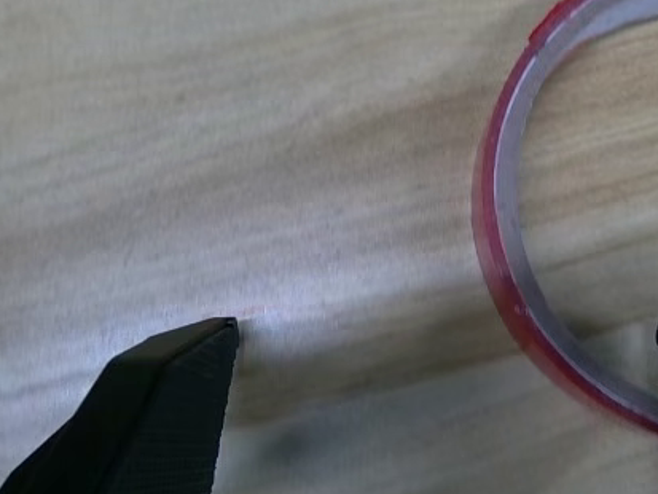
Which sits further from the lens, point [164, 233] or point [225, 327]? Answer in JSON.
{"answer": "point [164, 233]"}

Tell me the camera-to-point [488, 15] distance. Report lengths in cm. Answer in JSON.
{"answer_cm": 12.3}

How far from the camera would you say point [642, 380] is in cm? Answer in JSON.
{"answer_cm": 10.8}

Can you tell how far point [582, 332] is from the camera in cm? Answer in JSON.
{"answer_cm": 11.0}

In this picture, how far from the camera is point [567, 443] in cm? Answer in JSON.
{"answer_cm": 10.6}

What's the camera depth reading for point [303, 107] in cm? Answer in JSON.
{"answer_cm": 12.1}

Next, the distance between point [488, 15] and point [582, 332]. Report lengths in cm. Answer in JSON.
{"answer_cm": 6.4}

